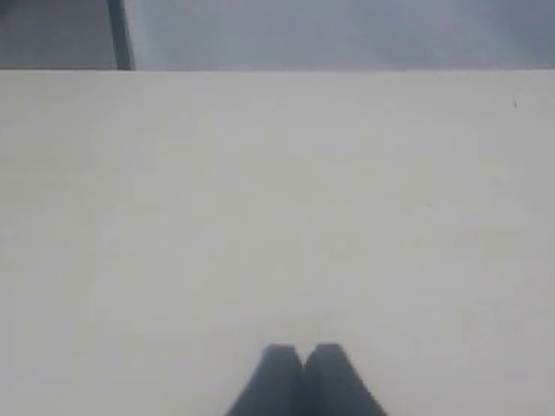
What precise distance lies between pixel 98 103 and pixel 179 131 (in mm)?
85

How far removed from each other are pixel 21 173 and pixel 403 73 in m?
0.333

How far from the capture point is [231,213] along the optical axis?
0.477 meters

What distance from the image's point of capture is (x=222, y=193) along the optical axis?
0.495m

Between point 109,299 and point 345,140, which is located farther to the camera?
point 345,140

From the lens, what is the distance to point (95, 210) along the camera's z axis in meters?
0.482

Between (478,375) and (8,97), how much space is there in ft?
1.467

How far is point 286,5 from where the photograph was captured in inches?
31.66

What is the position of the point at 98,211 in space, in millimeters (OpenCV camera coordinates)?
(-115, 2, 480)

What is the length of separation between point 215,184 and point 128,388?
7.19 inches

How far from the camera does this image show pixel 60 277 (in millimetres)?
427

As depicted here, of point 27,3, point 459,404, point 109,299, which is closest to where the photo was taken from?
point 459,404

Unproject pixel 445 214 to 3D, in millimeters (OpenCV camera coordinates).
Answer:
(110, 4, 474)

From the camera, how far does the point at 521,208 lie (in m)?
0.477

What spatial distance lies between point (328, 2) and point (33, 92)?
33.8 centimetres

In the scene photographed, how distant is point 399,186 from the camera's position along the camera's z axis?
500 mm

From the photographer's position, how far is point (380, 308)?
399 millimetres

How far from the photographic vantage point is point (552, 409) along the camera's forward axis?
1.108ft

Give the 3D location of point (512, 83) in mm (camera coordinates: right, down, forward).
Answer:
(205, -108, 633)

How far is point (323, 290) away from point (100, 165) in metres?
0.206

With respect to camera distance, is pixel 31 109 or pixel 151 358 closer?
pixel 151 358

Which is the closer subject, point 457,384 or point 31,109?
point 457,384

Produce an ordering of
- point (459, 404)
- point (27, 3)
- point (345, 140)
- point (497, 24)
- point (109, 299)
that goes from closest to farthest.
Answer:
point (459, 404)
point (109, 299)
point (345, 140)
point (497, 24)
point (27, 3)
